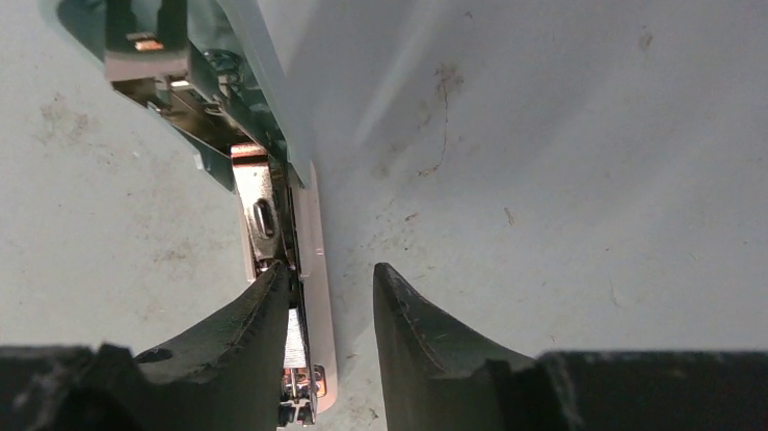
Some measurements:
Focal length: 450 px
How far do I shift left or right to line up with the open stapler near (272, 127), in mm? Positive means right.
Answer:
-14
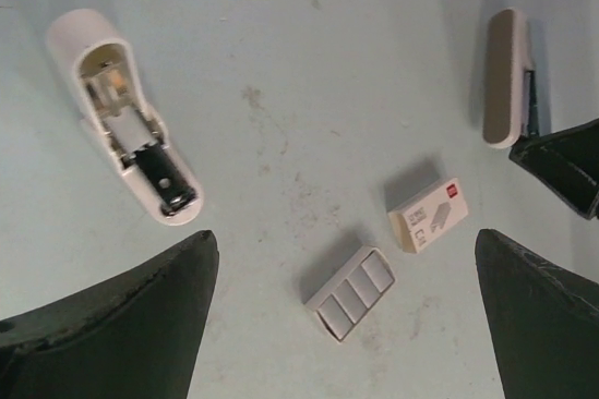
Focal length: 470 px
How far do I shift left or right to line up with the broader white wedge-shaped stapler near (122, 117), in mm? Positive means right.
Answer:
-98
